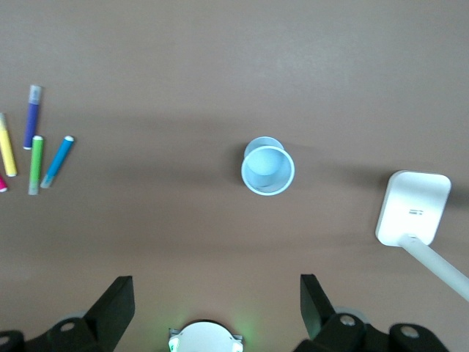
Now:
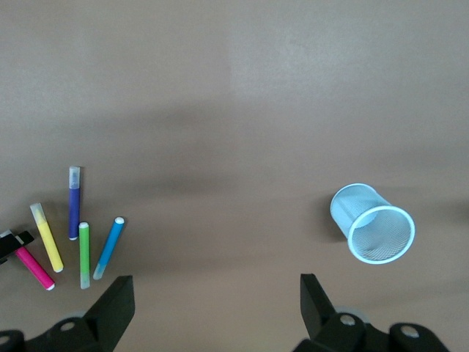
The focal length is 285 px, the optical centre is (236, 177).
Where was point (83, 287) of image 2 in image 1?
[31, 193]
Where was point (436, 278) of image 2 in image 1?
[326, 230]
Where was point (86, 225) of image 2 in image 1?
[40, 138]
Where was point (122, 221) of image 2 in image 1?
[71, 139]
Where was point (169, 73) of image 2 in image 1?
[124, 19]
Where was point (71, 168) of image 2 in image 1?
[33, 85]
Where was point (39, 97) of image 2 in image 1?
[12, 19]
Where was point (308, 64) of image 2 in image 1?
[235, 30]
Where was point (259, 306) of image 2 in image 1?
[179, 233]
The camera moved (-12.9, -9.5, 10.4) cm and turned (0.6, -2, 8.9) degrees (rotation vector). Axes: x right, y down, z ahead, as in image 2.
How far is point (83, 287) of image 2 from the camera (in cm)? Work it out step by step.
Same point in image 1: (31, 193)
Lens distortion: small
With the camera's turn undone = (31, 193) rotated by (-0.6, 2, -8.9) degrees = (50, 226)
Shift in y = 226 - 287 = -61 px
Pixels from centre = 226 - 177 = 49 px
Depth = (focal length * move down - pixels from centre * move ahead) / shift = (285 * (-9.5) - 49 * 10.4) / (-61) = (-2707.5 - 509.6) / (-61) = -3217.1 / (-61) = 52.7 cm
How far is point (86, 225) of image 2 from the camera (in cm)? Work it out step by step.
Same point in image 1: (40, 138)
Lens distortion: small
With the camera's turn undone = (40, 138) rotated by (-0.6, 2, -8.9) degrees = (51, 171)
Shift in y = 171 - 225 = -54 px
Pixels from centre = 171 - 177 = -6 px
Depth = (focal length * move down - pixels from centre * move ahead) / shift = (285 * (-9.5) - (-6) * 10.4) / (-54) = (-2707.5 - (-62.4)) / (-54) = -2645.1 / (-54) = 49.0 cm
